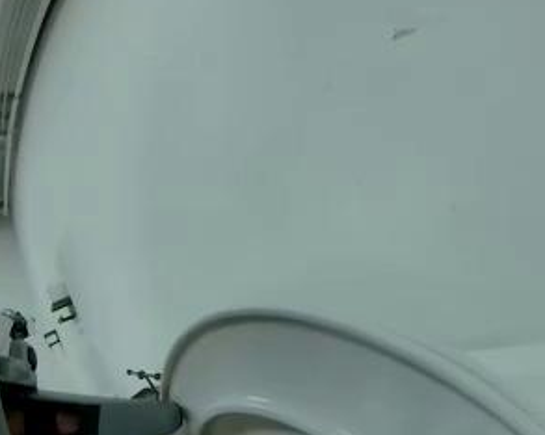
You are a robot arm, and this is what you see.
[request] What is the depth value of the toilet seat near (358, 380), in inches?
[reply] I'd estimate 3.8 in.
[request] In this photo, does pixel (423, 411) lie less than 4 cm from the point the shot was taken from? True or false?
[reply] False.
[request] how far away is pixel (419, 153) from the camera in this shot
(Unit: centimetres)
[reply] 27.8 cm, roughly.
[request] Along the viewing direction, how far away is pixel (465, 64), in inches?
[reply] Approximately 9.6 in.
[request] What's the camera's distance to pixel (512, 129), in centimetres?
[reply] Somewhere near 21.3 cm.
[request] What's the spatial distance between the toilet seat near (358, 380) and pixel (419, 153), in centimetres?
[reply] Estimated: 25.6 cm.
